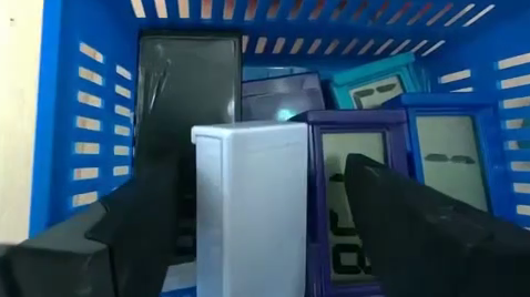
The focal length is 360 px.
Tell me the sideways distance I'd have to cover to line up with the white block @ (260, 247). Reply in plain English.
3 millimeters to the left or so.
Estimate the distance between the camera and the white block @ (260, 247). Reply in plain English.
Maybe 89 millimeters.
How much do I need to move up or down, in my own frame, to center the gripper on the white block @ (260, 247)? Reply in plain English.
Jog 8 millimeters down.
